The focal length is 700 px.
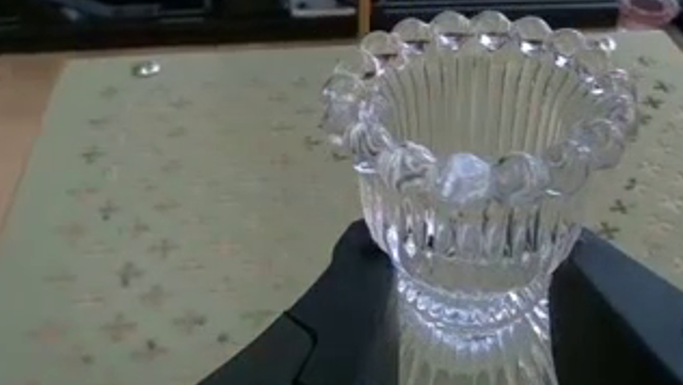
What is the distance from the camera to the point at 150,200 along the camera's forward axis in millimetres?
202

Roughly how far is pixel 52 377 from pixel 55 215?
2.07 inches

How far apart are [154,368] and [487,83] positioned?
3.94 inches

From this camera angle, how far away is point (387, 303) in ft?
0.263

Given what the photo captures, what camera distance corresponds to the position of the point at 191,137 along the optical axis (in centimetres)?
22.2

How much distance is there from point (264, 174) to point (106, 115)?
0.059 m

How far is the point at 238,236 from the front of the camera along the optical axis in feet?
0.627

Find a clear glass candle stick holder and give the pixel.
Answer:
[474,167]

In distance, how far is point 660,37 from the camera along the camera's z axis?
26.7 centimetres

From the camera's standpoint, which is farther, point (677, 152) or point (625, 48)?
point (625, 48)

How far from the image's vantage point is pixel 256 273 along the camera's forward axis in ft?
0.596

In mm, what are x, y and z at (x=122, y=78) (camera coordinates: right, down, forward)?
(-74, -39, 245)

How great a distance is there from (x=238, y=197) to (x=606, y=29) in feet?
1.509

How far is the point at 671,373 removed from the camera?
6.3cm

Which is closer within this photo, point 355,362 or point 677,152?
point 355,362

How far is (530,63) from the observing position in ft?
0.342

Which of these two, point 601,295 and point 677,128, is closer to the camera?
point 601,295

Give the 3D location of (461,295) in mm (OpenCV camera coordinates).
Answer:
(18, 15, 103)
